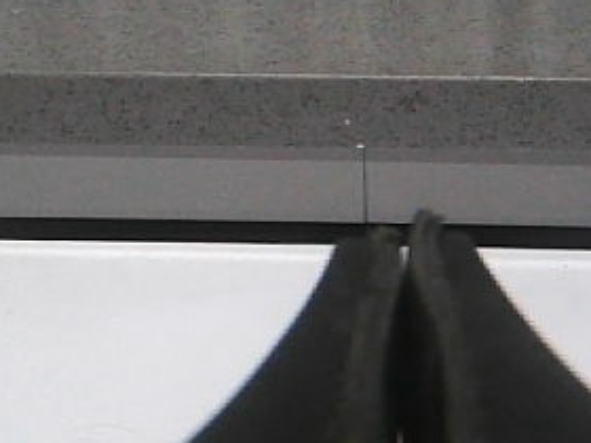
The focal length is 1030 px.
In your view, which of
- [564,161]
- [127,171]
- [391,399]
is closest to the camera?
[391,399]

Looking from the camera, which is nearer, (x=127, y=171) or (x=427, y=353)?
(x=427, y=353)

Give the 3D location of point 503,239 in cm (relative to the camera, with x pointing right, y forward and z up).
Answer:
(11.3, 56.3, -1.0)

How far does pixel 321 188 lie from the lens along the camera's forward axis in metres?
0.559

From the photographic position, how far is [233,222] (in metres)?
0.583

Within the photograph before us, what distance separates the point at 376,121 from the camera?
527 millimetres

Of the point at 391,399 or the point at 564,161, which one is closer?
the point at 391,399

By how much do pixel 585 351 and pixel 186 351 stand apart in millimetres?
179

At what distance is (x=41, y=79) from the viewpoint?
54.8 cm

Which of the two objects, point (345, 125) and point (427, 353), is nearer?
point (427, 353)

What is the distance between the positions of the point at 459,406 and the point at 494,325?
0.052 feet

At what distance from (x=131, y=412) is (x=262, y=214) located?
0.153 metres

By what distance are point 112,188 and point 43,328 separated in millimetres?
94

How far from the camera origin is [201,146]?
552mm

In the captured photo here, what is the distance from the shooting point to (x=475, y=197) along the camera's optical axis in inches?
21.55

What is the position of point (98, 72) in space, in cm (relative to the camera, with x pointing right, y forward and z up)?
(-10.2, 54.4, 7.7)

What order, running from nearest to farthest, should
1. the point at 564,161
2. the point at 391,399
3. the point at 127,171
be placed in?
the point at 391,399, the point at 564,161, the point at 127,171

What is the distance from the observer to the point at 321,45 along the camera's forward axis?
56.9 cm

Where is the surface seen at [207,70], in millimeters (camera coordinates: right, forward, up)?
(-46, 538, 78)

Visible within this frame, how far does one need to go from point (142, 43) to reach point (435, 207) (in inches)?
7.49

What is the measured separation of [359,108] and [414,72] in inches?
1.32

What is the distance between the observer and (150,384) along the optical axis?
18.50 inches

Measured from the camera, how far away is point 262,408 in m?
0.084
